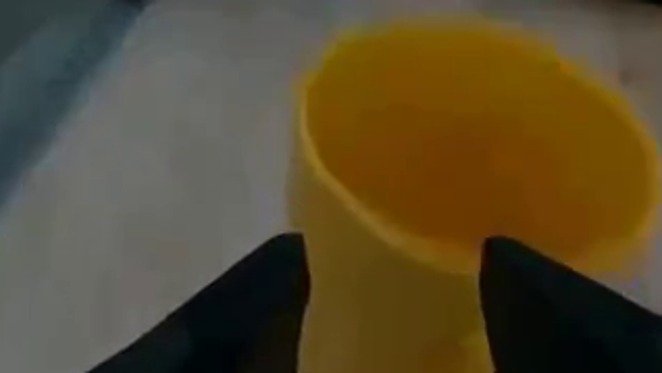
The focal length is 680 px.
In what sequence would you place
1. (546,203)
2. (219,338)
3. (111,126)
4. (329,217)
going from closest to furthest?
(219,338), (329,217), (546,203), (111,126)

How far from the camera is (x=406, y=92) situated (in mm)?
196

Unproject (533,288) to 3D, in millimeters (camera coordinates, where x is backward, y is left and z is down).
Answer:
(-85, -25, 13)

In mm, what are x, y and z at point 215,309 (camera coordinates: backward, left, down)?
(-78, 13, 14)

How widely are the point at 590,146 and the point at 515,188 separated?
0.028 metres

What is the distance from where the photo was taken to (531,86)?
7.60 inches

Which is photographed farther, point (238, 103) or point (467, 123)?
point (238, 103)

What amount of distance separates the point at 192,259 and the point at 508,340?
17.0cm

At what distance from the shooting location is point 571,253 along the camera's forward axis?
0.193m

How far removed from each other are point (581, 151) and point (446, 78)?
43 millimetres

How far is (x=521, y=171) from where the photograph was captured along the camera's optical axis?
204 millimetres

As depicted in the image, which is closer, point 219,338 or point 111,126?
point 219,338

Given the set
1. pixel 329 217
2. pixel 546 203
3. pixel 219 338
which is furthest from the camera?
pixel 546 203

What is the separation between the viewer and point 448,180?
0.703 feet

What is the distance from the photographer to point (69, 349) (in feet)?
0.701

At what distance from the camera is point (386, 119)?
0.198 metres

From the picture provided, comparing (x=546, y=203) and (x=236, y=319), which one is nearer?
(x=236, y=319)

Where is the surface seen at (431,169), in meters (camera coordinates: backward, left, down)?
(-0.212, -0.032, -0.005)

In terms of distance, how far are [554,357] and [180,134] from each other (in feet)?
0.765

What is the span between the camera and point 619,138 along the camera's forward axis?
17.9 centimetres

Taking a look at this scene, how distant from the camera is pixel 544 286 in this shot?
85 millimetres

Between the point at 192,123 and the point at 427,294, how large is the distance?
0.592 ft
